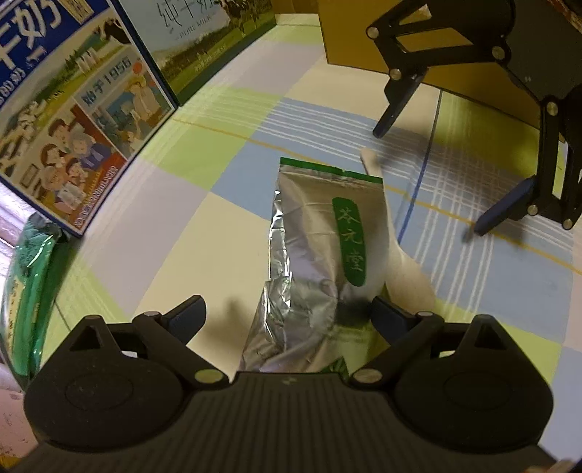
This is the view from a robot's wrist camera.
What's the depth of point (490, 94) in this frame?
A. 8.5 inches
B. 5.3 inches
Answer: A
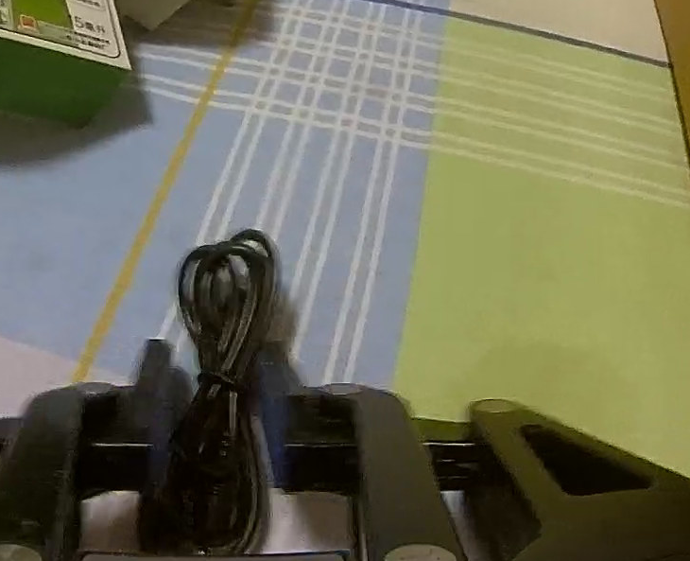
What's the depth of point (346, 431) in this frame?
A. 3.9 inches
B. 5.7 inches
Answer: A
